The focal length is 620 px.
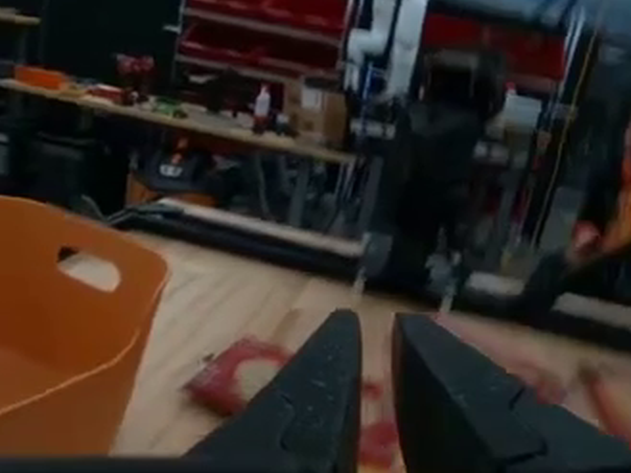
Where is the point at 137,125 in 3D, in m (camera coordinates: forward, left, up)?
(3.283, 0.938, 0.585)

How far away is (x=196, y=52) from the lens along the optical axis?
12.624 ft

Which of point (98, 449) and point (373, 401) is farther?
point (373, 401)

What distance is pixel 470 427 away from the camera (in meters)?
0.066

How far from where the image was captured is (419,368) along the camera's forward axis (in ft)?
0.275

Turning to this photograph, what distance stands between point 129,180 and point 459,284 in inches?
109.75

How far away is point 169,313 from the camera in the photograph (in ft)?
1.984

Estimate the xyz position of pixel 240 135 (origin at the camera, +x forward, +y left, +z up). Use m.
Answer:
(3.123, 0.374, 0.508)

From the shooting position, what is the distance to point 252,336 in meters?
0.594

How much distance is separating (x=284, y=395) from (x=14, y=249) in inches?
17.01

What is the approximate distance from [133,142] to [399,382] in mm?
3395

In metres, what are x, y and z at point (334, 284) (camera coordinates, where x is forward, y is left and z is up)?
(0.784, -0.024, -0.061)

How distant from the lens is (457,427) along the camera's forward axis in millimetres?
70

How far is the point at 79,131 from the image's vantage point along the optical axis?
3408 mm

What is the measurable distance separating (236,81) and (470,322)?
3.256m

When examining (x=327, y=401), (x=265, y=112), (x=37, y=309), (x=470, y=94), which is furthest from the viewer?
(x=265, y=112)

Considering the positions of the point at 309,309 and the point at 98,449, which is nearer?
the point at 98,449

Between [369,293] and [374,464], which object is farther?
[369,293]

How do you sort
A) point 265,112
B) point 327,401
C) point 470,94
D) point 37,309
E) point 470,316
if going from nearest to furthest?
point 327,401 → point 37,309 → point 470,94 → point 470,316 → point 265,112

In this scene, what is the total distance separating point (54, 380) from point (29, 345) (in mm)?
37

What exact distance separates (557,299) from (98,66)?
3.913 metres

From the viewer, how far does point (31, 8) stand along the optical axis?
161.47 inches

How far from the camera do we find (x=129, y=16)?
4.061 m
